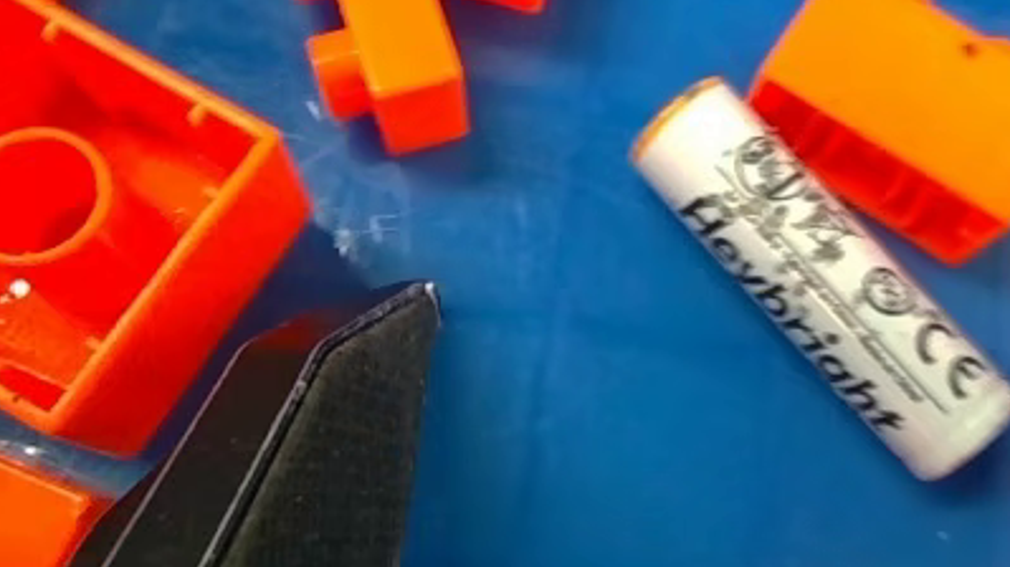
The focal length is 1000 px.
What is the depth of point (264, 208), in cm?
10.1
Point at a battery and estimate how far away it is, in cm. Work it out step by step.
Location: (892, 355)
Edges: (662, 111), (982, 449)
Size in pixels = sqrt((982 - 662)**2 + (449 - 111)**2) = 465 px
Physical size ~ 5.1 cm
Distance from the camera = focal length * physical size / size in pixels = 1000 * 5.1 / 465 = 11.0 cm
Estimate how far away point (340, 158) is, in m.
0.12
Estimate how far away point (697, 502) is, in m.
0.11
